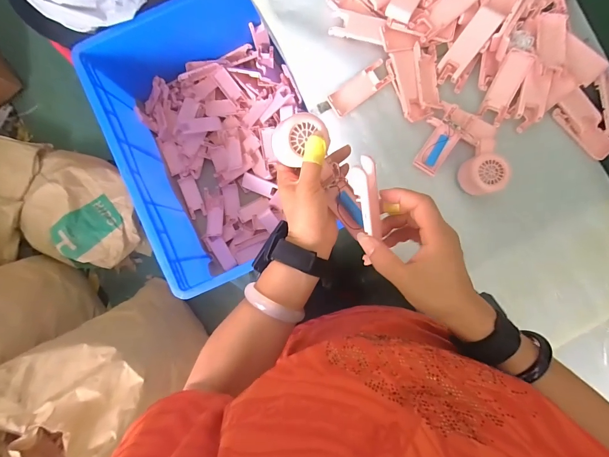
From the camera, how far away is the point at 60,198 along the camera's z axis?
42.29 inches

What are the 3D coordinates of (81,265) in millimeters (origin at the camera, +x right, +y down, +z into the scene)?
(-783, 129, 1129)

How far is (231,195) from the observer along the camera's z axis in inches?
31.38

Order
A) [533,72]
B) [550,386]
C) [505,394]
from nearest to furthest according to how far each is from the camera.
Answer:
[505,394] → [550,386] → [533,72]

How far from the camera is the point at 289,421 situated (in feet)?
0.684

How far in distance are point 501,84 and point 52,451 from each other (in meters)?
1.224

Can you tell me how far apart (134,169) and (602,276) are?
828 mm

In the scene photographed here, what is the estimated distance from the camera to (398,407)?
23.3cm

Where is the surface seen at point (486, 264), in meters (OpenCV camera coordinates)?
(0.299, 0.059, 0.528)

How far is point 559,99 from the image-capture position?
49.1 centimetres

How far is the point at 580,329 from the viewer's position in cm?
50.5

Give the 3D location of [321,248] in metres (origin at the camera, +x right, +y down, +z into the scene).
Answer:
(0.019, 0.022, 0.345)

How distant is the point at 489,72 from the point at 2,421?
47.84 inches

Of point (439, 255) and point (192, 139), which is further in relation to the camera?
point (192, 139)

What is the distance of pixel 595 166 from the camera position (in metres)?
0.490

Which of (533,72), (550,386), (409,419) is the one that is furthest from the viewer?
(533,72)

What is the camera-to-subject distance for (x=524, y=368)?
0.948 feet

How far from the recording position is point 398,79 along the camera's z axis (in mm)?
501

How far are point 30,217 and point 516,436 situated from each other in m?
1.409

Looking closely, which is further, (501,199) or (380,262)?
(501,199)

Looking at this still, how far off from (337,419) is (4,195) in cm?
151.4

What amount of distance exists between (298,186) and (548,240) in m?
0.430

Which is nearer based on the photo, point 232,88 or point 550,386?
point 550,386
